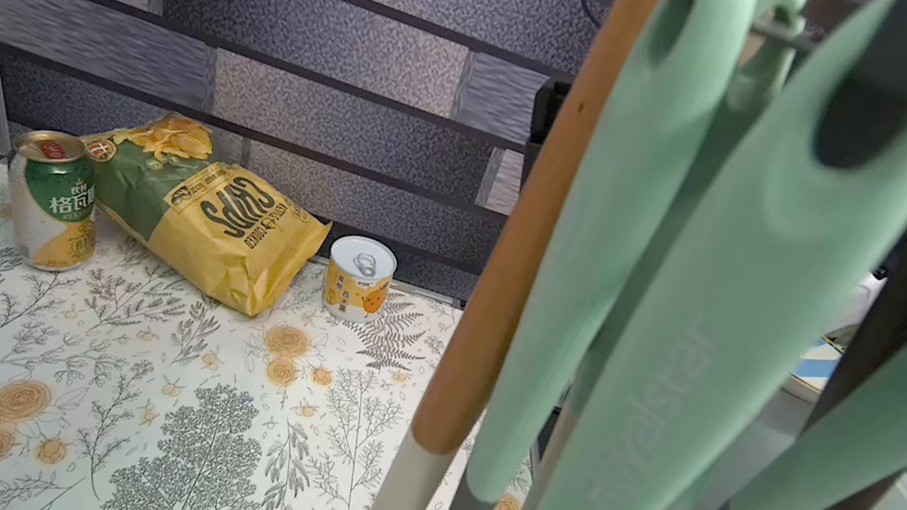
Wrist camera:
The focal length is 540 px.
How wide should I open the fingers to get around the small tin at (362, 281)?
70 mm
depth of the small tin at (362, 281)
591 mm
